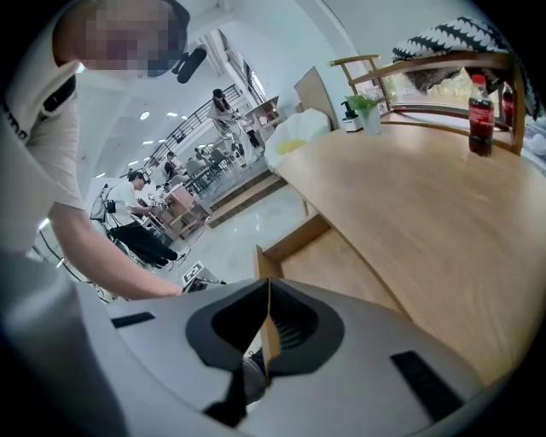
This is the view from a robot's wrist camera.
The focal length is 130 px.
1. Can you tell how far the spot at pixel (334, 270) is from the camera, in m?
0.236 m
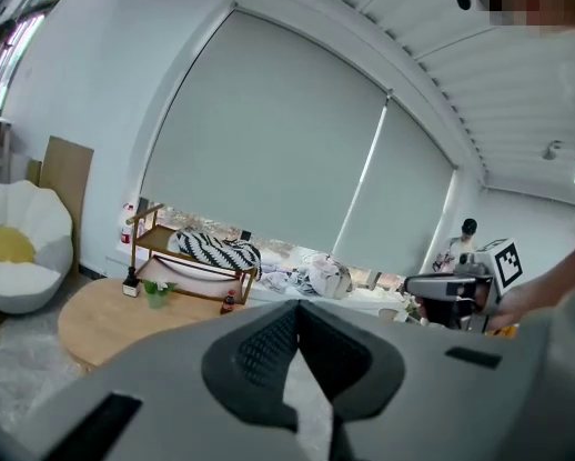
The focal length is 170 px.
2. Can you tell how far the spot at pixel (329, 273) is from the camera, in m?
1.460 m
